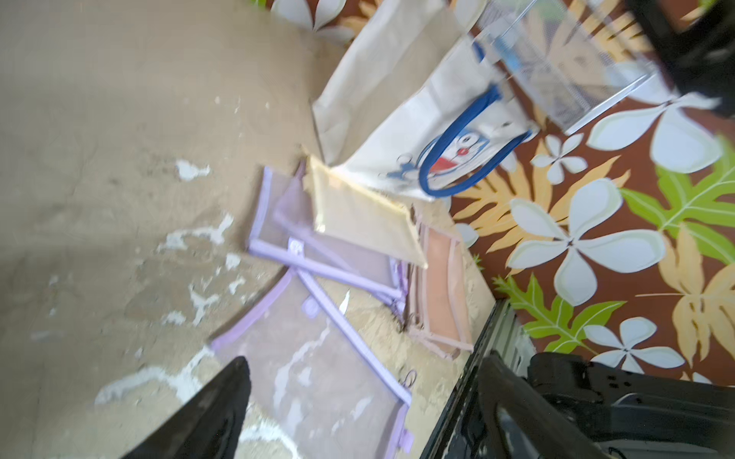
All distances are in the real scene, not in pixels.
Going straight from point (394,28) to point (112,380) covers 43.1 cm.
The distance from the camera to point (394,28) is 33.9 cm.
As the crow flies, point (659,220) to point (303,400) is 67.1 cm.
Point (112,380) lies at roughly 16.9 cm from the camera.
